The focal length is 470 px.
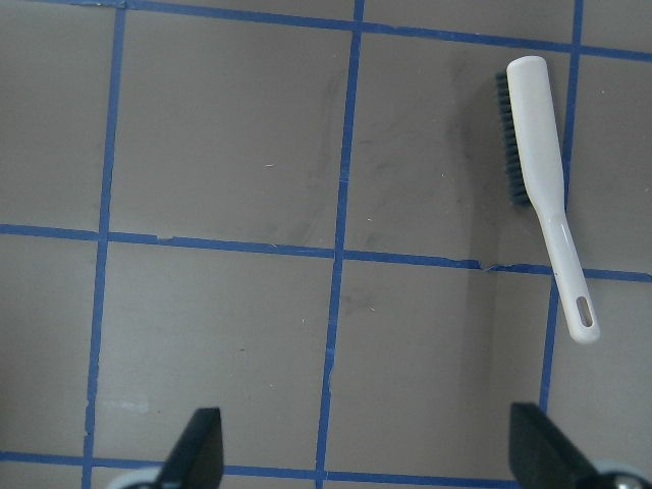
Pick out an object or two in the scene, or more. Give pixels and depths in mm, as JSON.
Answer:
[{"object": "white brush", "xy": [540, 173], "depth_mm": 451}]

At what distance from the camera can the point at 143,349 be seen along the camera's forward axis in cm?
49.2

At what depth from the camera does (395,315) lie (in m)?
0.503

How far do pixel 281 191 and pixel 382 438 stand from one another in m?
0.285

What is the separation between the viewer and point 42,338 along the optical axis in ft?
1.596

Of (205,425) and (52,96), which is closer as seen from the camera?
(205,425)

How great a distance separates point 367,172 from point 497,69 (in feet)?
0.577

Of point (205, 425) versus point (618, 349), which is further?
point (618, 349)

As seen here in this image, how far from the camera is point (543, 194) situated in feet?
1.485

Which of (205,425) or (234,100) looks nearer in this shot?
(205,425)

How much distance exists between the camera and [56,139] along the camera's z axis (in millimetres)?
480

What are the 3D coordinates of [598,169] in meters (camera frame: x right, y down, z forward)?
(0.291, -0.082, 0.507)

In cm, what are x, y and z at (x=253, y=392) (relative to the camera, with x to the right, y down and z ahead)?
(-7.8, 15.5, 49.9)

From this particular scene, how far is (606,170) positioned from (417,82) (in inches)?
8.89

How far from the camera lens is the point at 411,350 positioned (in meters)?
0.505

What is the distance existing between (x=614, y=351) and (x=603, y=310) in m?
0.048

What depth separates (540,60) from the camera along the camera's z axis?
453 millimetres

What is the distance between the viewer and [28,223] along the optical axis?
0.482 metres
